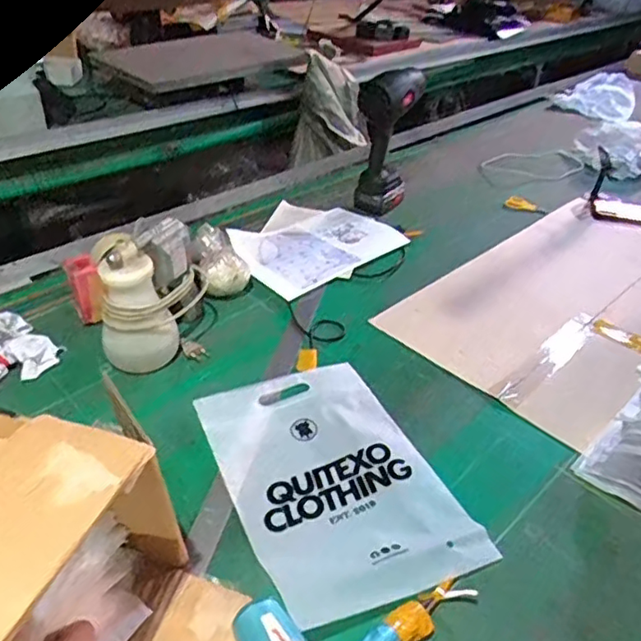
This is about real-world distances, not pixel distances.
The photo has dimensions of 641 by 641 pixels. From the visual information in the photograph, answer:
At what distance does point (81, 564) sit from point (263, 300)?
57.1 centimetres

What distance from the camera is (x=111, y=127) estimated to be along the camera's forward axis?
69.34 inches

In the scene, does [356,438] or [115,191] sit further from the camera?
[115,191]

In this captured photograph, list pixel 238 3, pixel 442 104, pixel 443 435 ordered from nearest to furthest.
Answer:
pixel 443 435 → pixel 238 3 → pixel 442 104

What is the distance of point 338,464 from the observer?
0.76 meters

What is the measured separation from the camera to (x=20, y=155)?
5.349 feet

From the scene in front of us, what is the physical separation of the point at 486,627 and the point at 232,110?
1.78 meters

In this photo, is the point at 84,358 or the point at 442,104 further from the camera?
the point at 442,104

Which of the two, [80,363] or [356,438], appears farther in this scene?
[80,363]

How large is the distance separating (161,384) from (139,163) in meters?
1.41

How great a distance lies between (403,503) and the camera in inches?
28.09

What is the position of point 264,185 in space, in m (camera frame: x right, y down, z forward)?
(-0.198, -0.476, 2.085)

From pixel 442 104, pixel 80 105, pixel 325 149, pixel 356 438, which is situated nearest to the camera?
pixel 356 438

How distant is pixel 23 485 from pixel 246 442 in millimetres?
364

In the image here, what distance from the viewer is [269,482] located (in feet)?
2.43

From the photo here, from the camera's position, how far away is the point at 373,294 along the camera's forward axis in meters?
1.04

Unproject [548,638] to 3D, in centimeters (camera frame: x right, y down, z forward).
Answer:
(23.0, 32.1, 59.7)

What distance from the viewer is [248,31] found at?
2430 millimetres

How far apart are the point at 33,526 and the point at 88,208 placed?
6.177 ft

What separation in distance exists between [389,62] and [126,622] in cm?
249.8

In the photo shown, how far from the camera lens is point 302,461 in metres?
0.76

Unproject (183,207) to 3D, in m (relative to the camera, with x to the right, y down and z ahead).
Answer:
(-0.514, -0.425, 2.227)

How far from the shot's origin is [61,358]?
0.91 m
